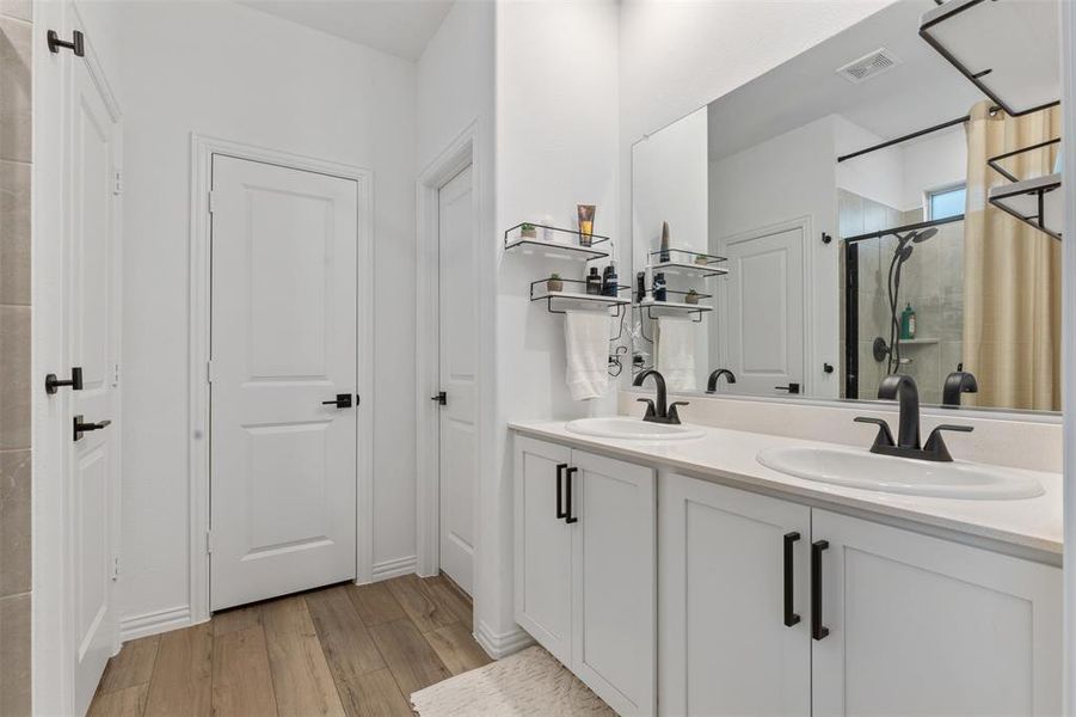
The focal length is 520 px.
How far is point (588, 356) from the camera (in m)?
2.125
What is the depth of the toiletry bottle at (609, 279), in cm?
216.8
